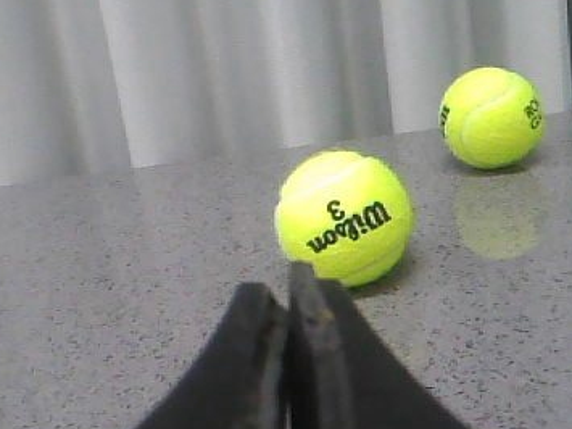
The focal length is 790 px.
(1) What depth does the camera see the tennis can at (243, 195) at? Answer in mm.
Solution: no tennis can in view
